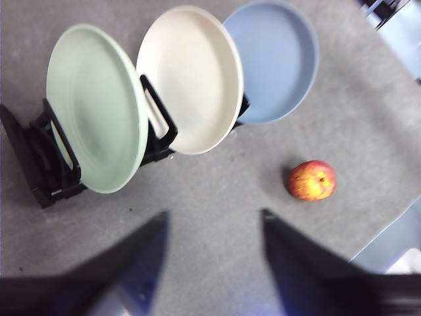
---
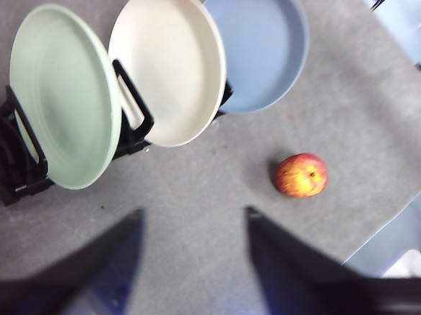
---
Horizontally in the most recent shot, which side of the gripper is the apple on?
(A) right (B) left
A
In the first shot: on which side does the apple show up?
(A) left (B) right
B
